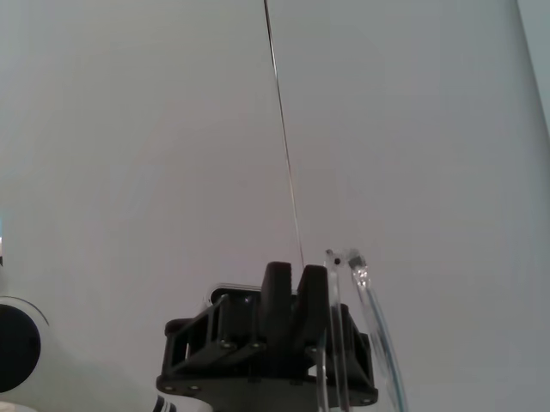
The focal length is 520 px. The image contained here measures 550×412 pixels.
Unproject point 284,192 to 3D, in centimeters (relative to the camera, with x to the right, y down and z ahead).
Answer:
(0.5, -1.9, 69.3)

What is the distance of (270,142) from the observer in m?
0.695

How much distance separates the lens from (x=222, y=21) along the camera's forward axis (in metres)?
0.697

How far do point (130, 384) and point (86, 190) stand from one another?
0.254 m

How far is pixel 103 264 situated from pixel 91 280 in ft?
0.079

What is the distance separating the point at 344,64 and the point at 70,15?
36.5 cm

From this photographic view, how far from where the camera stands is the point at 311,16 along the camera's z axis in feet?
2.316

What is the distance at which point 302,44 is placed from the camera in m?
0.703

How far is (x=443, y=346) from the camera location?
695 millimetres

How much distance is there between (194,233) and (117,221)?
10.0 centimetres

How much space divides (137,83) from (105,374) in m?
0.375

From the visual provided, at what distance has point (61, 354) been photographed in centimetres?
65.6

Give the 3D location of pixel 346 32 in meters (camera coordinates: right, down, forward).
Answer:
(0.089, -0.237, 0.708)

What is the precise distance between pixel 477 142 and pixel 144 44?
0.465 metres

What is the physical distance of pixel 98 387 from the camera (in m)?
0.656

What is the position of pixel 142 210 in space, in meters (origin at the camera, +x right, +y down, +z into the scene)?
(-0.180, 0.005, 0.679)

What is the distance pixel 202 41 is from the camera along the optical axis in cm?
69.4

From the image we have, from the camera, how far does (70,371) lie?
0.655 m
